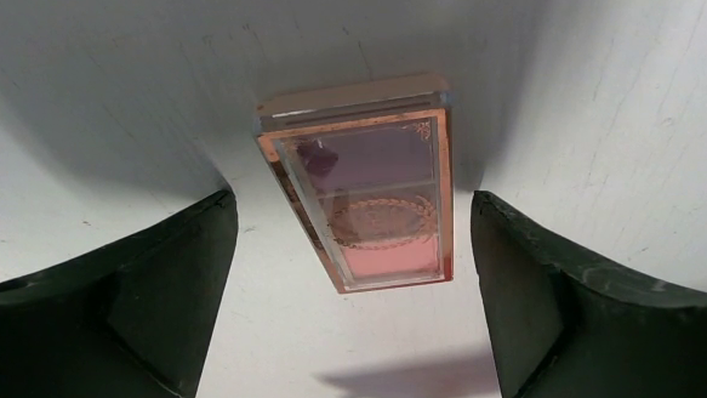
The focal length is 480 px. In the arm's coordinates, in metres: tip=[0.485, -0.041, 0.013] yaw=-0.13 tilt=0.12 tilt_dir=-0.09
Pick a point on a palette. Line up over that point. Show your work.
Palette: at (372, 198)
Going straight down, the gripper lands at: (351, 200)
Error right in the picture ≈ 0.005 m
Error up in the picture ≈ 0.013 m
Picture right, in the arm's axes = (cos(yaw), sin(yaw)) = (cos(-0.13), sin(-0.13)) = (0.992, -0.130)
Picture up, in the arm's axes = (-sin(yaw), cos(yaw)) = (0.130, 0.992)
Move = error right * picture right + error up * picture up = 0.005 * (0.992, -0.130) + 0.013 * (0.130, 0.992) = (0.007, 0.012) m
New position = tip + move = (0.485, -0.041) + (0.007, 0.012) = (0.492, -0.029) m
Distance to move = sqrt(0.007^2 + 0.012^2) = 0.014 m
Lined up already (within 0.02 m)? 0.014 < 0.02, so yes
